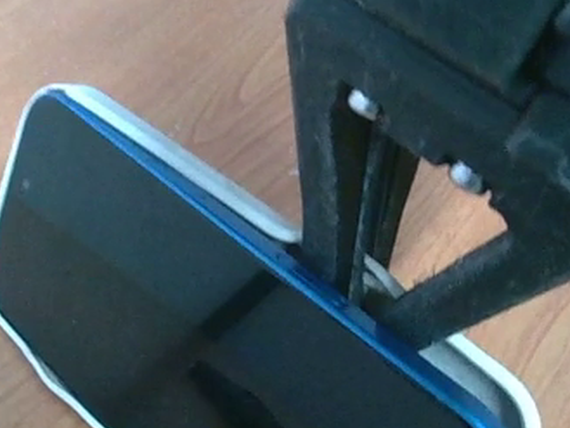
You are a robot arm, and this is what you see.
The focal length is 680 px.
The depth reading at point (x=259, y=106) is 258 millimetres.
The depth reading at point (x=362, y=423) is 131 millimetres.
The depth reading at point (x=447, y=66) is 96 millimetres.
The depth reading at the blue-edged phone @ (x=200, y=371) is 154 millimetres.
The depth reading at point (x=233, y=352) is 148 millimetres.
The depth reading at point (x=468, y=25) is 77 millimetres.
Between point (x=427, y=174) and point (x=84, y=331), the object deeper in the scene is point (x=427, y=174).
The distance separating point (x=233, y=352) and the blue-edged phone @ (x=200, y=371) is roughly 12 millimetres.
